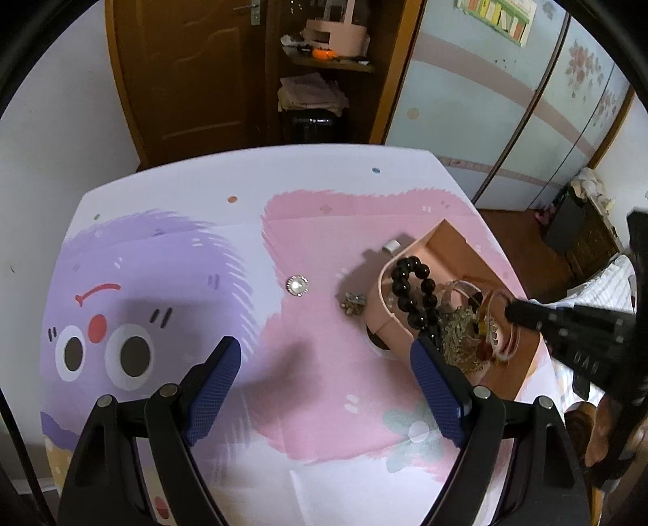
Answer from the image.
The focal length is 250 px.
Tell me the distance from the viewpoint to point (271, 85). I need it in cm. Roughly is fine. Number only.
106
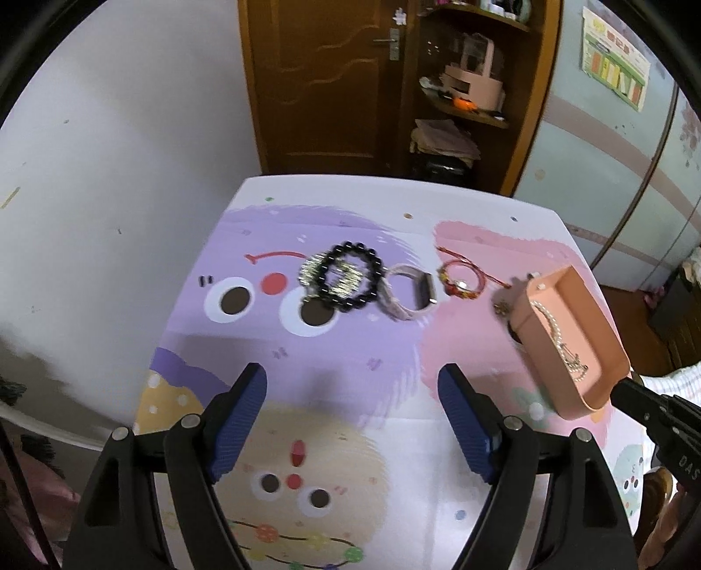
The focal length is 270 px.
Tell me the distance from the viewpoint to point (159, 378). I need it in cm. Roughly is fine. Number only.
24
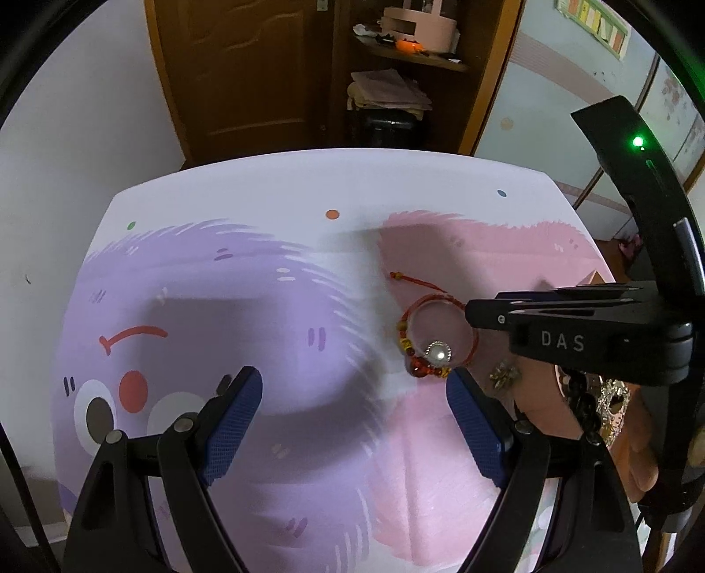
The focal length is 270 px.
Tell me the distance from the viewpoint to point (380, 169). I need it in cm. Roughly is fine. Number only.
28
